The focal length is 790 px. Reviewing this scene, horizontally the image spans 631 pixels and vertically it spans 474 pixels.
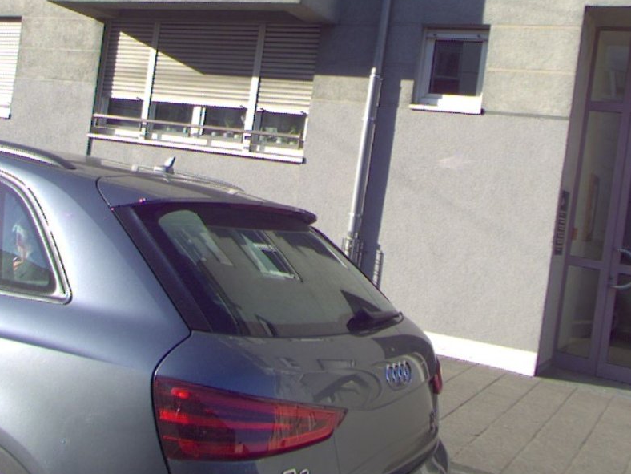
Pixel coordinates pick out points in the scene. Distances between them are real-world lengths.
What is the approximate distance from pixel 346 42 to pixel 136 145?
2987 millimetres

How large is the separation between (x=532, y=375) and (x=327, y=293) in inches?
203

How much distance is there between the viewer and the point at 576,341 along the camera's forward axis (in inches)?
392

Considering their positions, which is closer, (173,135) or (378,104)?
(378,104)

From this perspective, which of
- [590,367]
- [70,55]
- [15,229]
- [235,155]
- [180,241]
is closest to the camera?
[180,241]

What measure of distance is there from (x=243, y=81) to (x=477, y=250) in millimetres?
3321

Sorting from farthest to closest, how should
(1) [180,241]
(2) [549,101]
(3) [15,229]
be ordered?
1. (2) [549,101]
2. (3) [15,229]
3. (1) [180,241]

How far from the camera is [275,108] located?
891 cm

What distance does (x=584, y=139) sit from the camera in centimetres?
811

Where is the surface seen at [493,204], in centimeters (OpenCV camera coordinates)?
(170, -31, 772)

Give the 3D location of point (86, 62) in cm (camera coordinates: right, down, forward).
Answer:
(-301, -219, 1006)

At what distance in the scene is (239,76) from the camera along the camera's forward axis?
360 inches

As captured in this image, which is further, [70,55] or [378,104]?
[70,55]

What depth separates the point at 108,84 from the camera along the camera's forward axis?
32.9 ft

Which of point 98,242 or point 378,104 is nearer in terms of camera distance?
point 98,242

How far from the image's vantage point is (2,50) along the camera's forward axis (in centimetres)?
1091

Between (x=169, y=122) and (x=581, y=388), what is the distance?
573 cm

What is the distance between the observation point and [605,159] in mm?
10164

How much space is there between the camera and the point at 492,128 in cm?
775

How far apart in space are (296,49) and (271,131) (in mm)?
971

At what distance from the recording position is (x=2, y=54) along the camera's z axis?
1093 centimetres

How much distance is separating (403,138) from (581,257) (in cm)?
281

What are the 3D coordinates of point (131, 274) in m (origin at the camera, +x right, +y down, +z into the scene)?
(-0.72, 0.14, 3.06)
